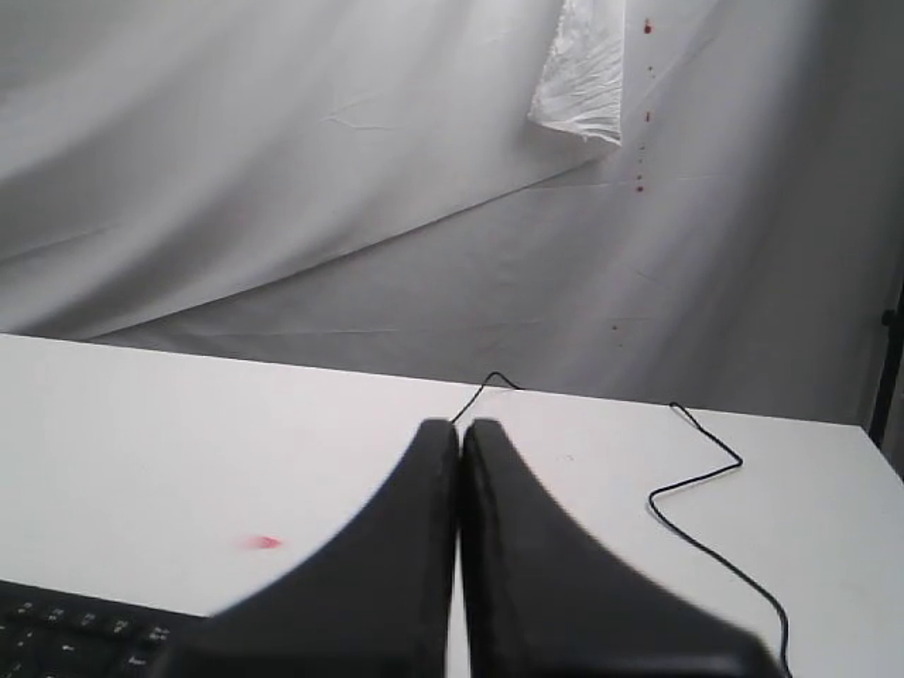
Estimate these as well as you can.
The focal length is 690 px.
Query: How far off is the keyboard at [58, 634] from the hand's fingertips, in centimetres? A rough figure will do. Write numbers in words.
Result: thirty-two centimetres
